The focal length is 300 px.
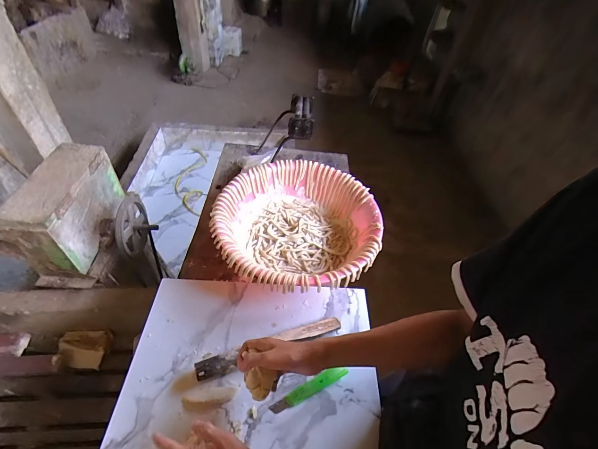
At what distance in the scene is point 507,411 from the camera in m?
0.261

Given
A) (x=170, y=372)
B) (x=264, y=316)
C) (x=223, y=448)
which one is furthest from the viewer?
(x=264, y=316)

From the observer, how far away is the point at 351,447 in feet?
1.751

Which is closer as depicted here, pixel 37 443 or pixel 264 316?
pixel 264 316

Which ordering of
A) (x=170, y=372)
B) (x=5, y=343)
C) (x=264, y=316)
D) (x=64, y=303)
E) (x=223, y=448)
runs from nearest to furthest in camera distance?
1. (x=223, y=448)
2. (x=170, y=372)
3. (x=264, y=316)
4. (x=5, y=343)
5. (x=64, y=303)

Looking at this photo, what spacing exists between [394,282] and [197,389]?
1.548 m

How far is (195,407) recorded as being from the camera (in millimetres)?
542

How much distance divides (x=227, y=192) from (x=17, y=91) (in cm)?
135.0

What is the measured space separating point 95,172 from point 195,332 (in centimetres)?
63.7

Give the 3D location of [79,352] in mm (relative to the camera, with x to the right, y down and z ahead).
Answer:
(-684, 400, 930)

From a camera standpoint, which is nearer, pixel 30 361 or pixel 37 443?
pixel 37 443

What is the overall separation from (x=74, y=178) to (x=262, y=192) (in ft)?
1.757

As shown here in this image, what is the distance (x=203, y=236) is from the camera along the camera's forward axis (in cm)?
83.4

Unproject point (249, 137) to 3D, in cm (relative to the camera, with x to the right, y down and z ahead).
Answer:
(-40.9, -72.0, 244.9)

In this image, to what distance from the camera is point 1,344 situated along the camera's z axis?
742 mm

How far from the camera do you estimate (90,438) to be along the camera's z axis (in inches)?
32.15

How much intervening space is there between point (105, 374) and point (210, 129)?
6.274 feet

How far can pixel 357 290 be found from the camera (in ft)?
2.427

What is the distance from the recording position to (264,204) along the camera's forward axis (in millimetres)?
897

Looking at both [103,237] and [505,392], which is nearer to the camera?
[505,392]

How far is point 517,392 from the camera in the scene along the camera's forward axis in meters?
0.253

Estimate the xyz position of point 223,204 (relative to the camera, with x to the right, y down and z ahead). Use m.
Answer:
(-0.192, -0.050, 0.760)

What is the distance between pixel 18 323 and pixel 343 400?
100.5cm
